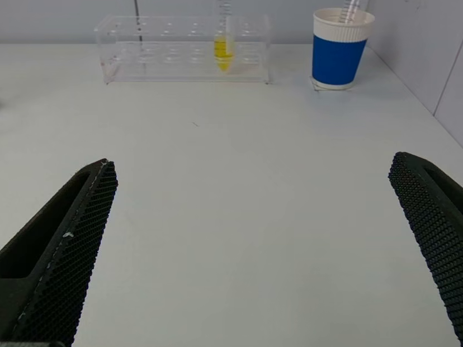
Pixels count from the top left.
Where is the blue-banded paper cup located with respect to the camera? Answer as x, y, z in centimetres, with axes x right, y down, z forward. [14.3, -17.9, 45.1]
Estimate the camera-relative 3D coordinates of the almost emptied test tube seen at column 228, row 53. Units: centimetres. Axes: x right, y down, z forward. [0.5, -17.8, 50.2]
